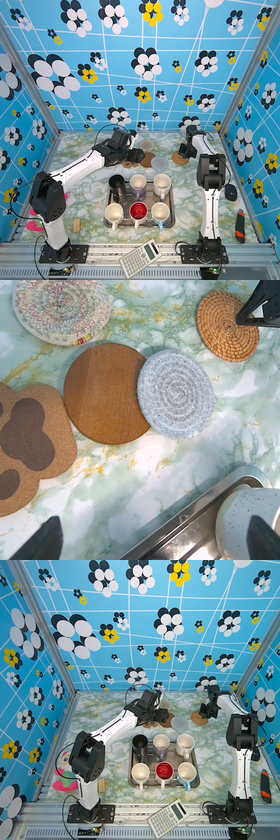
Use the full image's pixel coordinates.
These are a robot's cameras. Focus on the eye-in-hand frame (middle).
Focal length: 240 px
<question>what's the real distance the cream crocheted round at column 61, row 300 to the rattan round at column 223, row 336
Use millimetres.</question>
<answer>221 mm</answer>
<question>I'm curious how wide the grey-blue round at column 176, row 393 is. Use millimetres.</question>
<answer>103 mm</answer>
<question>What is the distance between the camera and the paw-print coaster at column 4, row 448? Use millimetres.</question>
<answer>225 mm</answer>
